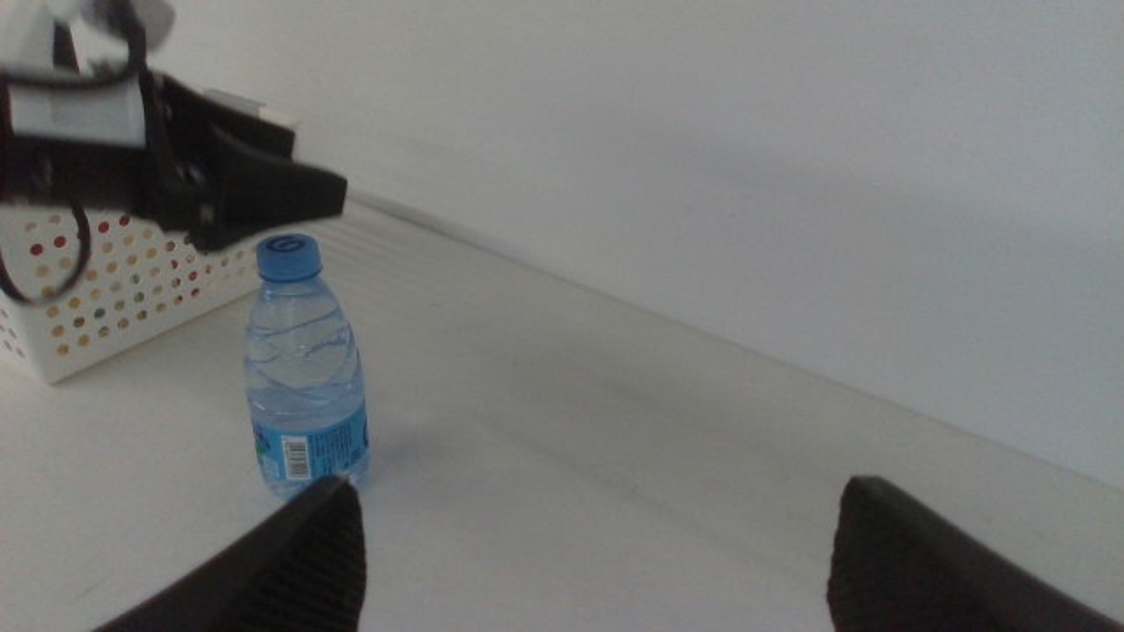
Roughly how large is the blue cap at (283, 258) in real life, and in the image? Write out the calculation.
Physical size ≈ 3.0 cm
Opposite edges: (257, 258), (318, 258)
Apparent size = 318 - 257 = 61 px
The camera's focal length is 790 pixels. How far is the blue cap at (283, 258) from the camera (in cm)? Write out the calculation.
Depth = focal length · physical size / apparent size = 790 · 3.0 / 61 = 38.9 cm
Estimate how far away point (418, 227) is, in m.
0.85
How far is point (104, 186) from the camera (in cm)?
35.2
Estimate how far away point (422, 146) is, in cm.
79.8
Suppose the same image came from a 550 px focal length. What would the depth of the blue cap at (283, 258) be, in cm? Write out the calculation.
Depth = focal length · physical size / apparent size = 550 · 3.0 / 61 = 27.0 cm
